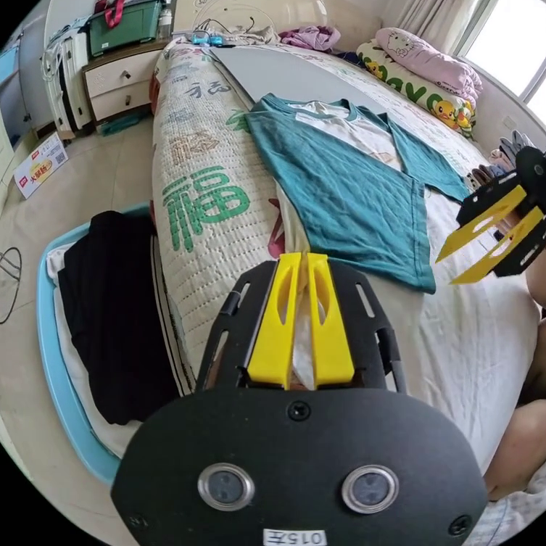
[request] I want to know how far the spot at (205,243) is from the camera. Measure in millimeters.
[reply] Somewhere near 193 millimeters.
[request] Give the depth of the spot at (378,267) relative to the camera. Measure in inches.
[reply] The camera is 7.4 inches from the spot at (378,267).
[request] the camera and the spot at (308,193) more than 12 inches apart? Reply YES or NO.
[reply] NO
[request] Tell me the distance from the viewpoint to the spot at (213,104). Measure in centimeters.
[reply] About 33.2 centimeters from the camera.
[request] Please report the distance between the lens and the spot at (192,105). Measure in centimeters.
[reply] Depth: 33.0 centimeters.
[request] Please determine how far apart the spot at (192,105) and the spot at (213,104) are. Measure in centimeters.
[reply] approx 4.8 centimeters
